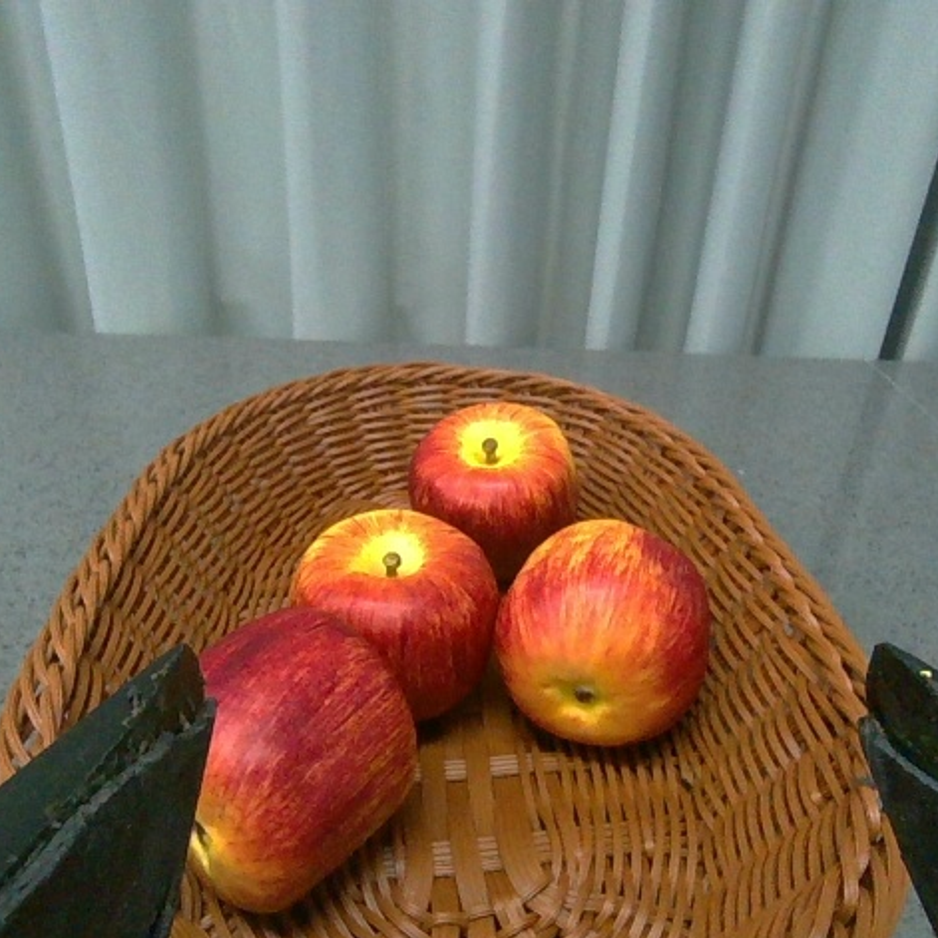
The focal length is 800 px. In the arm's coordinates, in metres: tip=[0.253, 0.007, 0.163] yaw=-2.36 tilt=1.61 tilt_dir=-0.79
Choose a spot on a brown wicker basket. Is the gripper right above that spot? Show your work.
Brown wicker basket: at (735, 835)
Where the gripper would land: below the image
Gap right in the image ≈ 0.077 m
Gap up in the image ≈ 0.073 m
Image right, in the arm's axes = (cos(yaw), sin(yaw)) = (cos(-2.36), sin(-2.36)) = (-0.710, -0.704)
Image up, in the arm's axes = (-sin(yaw), cos(yaw)) = (0.704, -0.710)
Move = gap right × image right + gap up × image up = 0.077 × (-0.710, -0.704) + 0.073 × (0.704, -0.710) = (-0.003, -0.106) m
Goal = tip + move = (0.253, 0.007) + (-0.003, -0.106) = (0.250, -0.099) m
Length of the move = √((-0.003)² + (-0.106)²) = 0.106 m
Lined up (within 0.02 m)? 0.106 ≥ 0.02, so no
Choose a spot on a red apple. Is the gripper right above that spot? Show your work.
Red apple: at (395, 572)
Where the gripper would land: below the image
Gap right in the image ≈ -0.023 m
Gap up in the image ≈ 0.131 m
Image right, in the arm's axes = (cos(yaw), sin(yaw)) = (cos(-2.36), sin(-2.36)) = (-0.710, -0.704)
Image up, in the arm's axes = (-sin(yaw), cos(yaw)) = (0.704, -0.710)
Move = gap right × image right + gap up × image up = -0.023 × (-0.710, -0.704) + 0.131 × (0.704, -0.710) = (0.109, -0.077) m
Goal = tip + move = (0.253, 0.007) + (0.109, -0.077) = (0.362, -0.070) m
Length of the move = √(0.109² + (-0.077)²) = 0.133 m
Lined up (within 0.02 m)? 0.133 ≥ 0.02, so no
